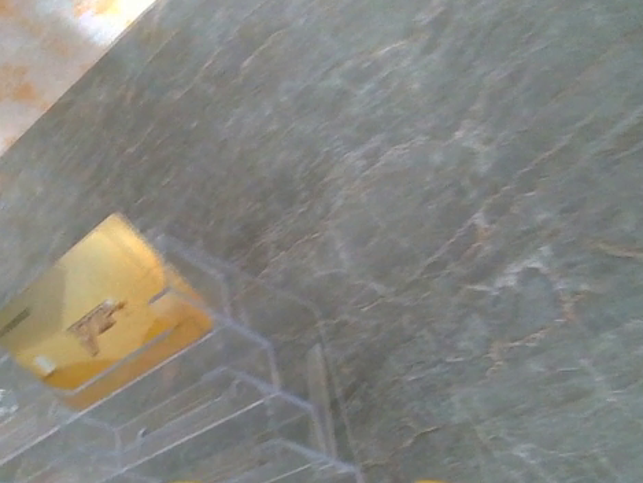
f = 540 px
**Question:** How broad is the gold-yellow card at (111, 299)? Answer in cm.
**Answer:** approximately 5.4 centimetres

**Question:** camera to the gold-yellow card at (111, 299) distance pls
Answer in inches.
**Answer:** approximately 8.1 inches

